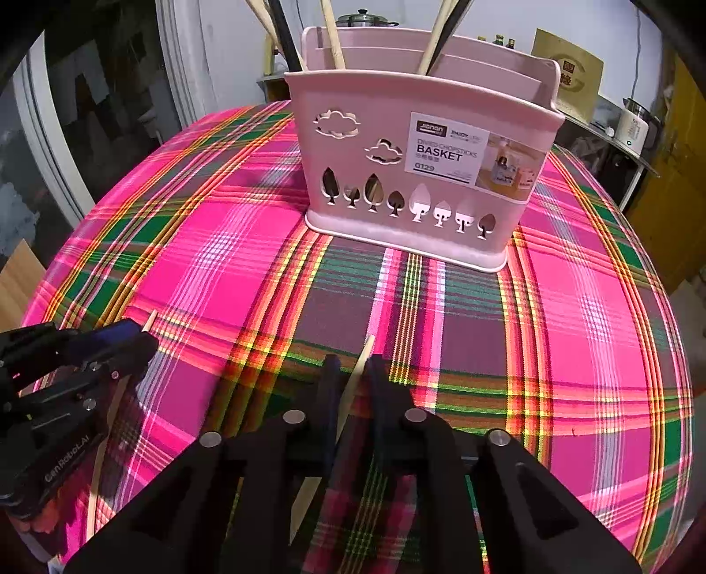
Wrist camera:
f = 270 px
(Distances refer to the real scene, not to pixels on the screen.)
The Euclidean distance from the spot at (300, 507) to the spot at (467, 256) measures 16.6 cm.
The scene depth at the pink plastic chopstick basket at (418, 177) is 13.2 cm.
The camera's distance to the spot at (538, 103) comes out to 9.6 cm.
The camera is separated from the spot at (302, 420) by 7.5 cm.
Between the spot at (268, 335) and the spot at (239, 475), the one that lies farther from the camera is the spot at (268, 335).
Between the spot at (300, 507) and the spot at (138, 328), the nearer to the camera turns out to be the spot at (300, 507).
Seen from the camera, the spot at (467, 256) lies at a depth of 16.0 cm.
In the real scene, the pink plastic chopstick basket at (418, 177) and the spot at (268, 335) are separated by 11.6 cm, point to point.
